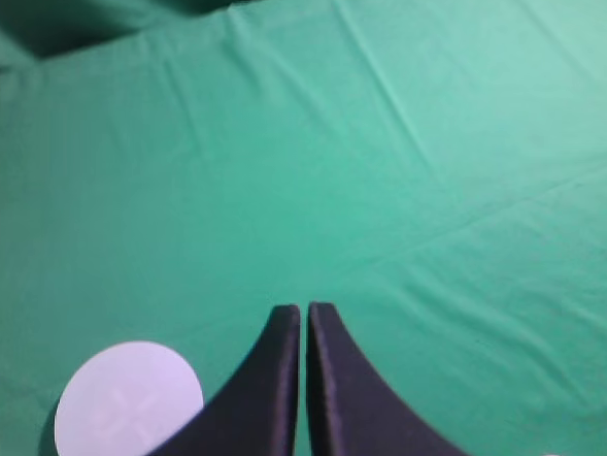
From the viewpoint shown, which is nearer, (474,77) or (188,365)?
(188,365)

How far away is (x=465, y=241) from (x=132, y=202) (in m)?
0.337

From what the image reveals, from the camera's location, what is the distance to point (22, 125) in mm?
547

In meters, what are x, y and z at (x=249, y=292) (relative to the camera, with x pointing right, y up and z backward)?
(-0.051, -0.061, -0.482)

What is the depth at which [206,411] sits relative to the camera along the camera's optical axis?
75mm

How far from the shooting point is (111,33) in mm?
604

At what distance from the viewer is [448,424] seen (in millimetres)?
442

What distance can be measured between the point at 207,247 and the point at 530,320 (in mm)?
311

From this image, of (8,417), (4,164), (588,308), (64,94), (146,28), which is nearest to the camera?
(8,417)

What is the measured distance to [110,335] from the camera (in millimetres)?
463

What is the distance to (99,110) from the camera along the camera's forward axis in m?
0.557

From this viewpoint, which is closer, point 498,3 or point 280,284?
point 280,284

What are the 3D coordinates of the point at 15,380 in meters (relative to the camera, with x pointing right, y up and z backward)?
(-0.249, -0.131, -0.445)

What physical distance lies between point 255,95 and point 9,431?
397mm

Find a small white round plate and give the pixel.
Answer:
(128, 405)

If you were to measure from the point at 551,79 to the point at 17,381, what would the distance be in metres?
0.629

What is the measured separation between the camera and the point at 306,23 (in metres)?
0.611

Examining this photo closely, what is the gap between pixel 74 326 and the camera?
0.465 m
